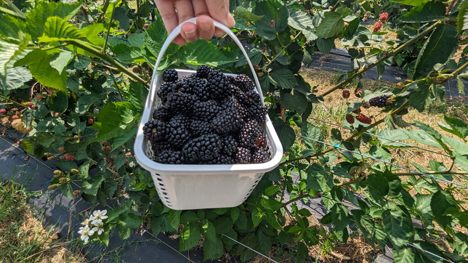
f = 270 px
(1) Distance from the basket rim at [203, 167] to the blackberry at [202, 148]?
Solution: 33 millimetres
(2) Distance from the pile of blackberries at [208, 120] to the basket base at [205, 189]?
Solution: 83 millimetres
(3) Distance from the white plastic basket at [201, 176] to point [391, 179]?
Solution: 245 millimetres
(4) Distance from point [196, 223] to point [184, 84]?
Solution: 239 millimetres
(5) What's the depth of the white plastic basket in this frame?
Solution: 264 millimetres
